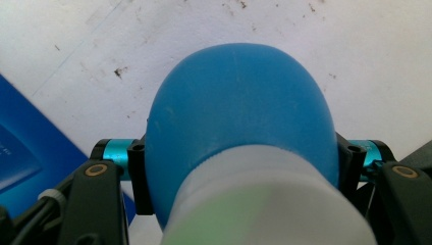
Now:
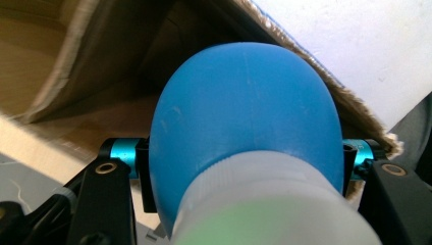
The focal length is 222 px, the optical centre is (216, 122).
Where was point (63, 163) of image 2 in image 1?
out of view
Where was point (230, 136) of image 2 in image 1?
moved
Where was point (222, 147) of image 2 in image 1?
moved
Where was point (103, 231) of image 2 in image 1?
on the gripper
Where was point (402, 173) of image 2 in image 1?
on the gripper
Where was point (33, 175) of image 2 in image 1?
out of view
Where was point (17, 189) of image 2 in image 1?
out of view
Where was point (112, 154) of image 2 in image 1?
on the gripper
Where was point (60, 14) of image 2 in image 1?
out of view
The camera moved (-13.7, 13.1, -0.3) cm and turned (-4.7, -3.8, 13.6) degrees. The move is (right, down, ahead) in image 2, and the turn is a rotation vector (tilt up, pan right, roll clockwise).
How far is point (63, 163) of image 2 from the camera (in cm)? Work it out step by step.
Match in image 1: out of view, so can't triangulate
Depth ~ 30.6 cm
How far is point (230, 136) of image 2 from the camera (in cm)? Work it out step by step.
Match in image 1: it moved, so can't triangulate
Depth ~ 7.6 cm
